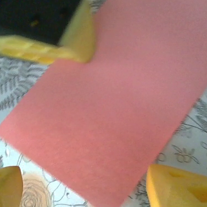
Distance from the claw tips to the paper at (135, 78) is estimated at 87 mm.
